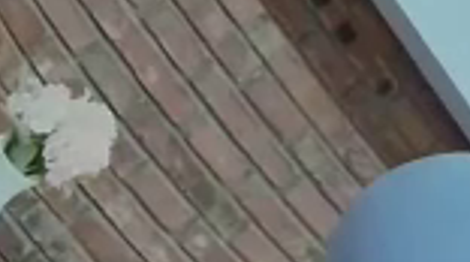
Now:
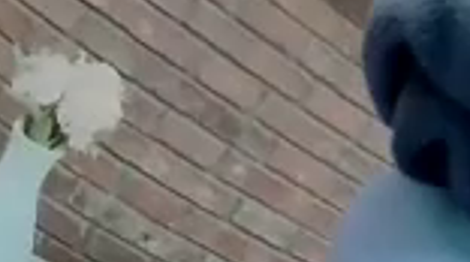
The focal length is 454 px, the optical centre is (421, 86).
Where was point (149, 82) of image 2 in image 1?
[138, 128]
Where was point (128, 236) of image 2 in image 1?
out of view
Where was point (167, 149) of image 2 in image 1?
[136, 200]
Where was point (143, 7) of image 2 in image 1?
[155, 53]
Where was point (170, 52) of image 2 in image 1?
[168, 105]
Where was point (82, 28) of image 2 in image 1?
[90, 54]
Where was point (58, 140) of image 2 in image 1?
[37, 169]
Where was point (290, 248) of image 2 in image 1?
out of view
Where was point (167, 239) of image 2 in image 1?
out of view
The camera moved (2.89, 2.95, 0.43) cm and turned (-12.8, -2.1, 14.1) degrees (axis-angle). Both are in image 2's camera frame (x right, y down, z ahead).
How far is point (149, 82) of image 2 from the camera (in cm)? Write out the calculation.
Match in image 1: (138, 128)
Lens distortion: too large to triangulate
Depth ≈ 68.7 cm
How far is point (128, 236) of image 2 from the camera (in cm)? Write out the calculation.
Match in image 1: out of view, so can't triangulate
Depth ≈ 68.7 cm
